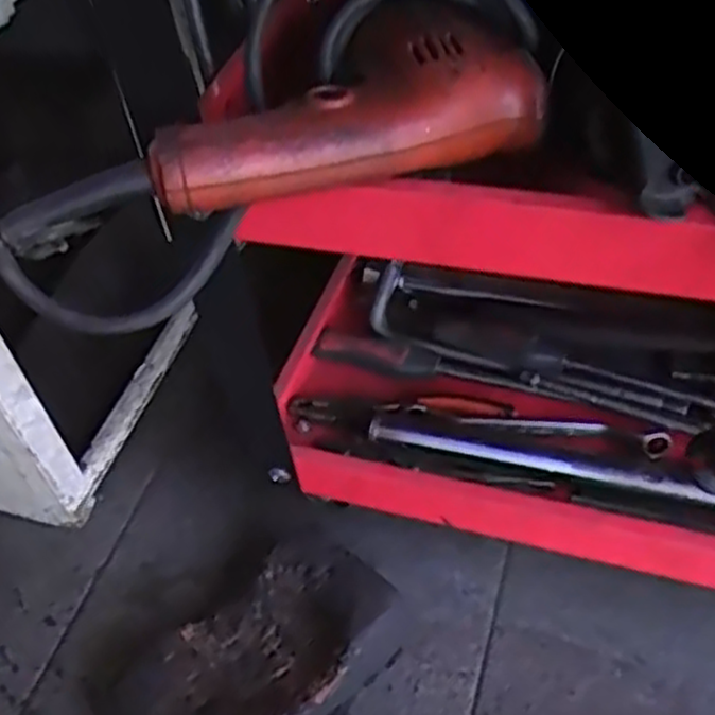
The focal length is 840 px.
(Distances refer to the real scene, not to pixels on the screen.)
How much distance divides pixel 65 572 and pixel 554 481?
0.37 meters

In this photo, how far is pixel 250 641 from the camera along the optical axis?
557mm

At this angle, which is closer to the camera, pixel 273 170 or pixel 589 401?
pixel 273 170

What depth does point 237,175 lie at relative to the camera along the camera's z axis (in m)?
0.34

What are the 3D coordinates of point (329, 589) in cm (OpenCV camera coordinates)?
(-1.9, 15.5, 55.3)

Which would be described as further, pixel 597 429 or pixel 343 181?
pixel 597 429

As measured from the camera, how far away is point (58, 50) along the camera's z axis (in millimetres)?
719

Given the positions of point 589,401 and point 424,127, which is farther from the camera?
point 589,401

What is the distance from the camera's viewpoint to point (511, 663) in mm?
560

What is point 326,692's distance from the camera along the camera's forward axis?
1.708 feet

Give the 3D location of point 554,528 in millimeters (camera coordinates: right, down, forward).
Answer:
(126, 110, 531)

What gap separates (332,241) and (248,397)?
0.34 metres

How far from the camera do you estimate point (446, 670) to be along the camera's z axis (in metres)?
0.56

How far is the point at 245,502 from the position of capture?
25.84 inches

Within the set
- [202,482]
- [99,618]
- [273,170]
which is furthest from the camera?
[202,482]

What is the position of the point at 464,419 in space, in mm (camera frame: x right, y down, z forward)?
(79, 46, 616)

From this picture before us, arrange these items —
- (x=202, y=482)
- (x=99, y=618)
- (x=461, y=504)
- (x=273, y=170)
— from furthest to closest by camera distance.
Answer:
(x=202, y=482) → (x=99, y=618) → (x=461, y=504) → (x=273, y=170)

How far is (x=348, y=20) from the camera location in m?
0.42

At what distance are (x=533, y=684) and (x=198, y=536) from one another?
27.2 cm

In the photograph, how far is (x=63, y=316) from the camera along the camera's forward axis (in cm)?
37.0

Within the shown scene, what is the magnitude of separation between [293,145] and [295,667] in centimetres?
34.8

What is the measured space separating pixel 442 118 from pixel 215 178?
10.6cm

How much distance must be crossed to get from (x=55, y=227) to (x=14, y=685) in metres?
0.38
